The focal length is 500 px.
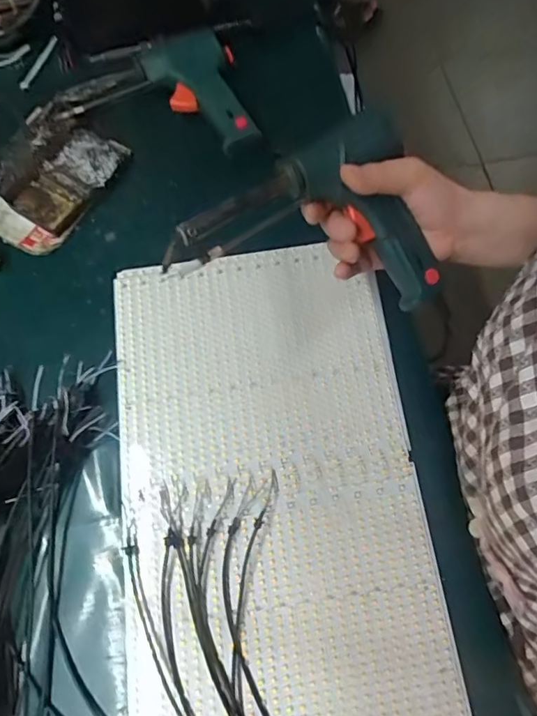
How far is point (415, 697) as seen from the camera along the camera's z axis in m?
0.325

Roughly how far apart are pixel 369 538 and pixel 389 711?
116mm

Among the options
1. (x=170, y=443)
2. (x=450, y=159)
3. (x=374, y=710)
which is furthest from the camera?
(x=450, y=159)

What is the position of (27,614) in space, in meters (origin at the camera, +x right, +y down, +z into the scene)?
(-0.181, 0.195, 0.373)

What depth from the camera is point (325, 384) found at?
42.2 centimetres

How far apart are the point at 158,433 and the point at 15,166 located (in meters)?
0.311

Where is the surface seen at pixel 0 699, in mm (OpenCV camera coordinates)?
(-190, 244, 348)

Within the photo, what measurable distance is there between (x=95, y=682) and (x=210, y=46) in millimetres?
596

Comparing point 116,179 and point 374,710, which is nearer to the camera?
point 374,710

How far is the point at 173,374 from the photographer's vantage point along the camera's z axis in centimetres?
43.8

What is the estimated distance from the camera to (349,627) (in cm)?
34.6

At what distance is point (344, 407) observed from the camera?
0.413m

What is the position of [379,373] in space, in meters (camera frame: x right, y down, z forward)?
(0.096, 0.014, 0.421)

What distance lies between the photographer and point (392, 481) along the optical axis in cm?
38.4

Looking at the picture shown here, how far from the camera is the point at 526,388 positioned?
24.5 centimetres

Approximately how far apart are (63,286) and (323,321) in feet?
0.824

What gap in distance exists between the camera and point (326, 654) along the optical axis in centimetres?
34.1

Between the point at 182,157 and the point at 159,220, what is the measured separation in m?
0.067

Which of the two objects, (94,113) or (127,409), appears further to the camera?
(94,113)

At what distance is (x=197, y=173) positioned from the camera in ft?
1.713

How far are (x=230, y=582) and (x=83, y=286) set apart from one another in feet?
0.998

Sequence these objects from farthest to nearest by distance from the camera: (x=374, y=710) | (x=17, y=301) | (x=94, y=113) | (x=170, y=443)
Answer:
(x=94, y=113) → (x=17, y=301) → (x=170, y=443) → (x=374, y=710)

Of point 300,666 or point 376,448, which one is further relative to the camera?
point 376,448
